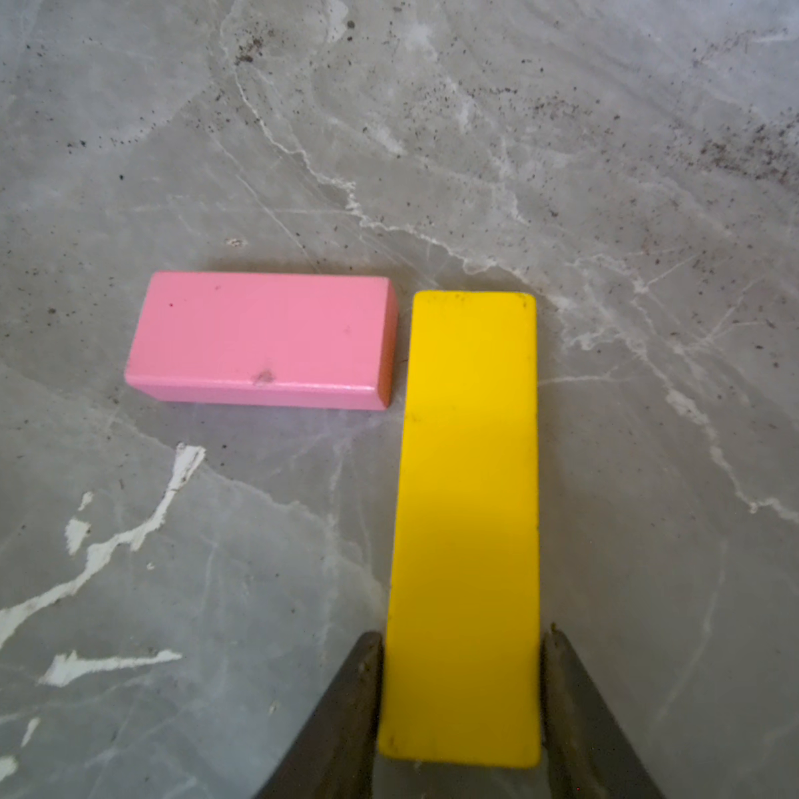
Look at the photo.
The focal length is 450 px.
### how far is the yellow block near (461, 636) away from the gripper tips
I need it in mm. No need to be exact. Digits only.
12

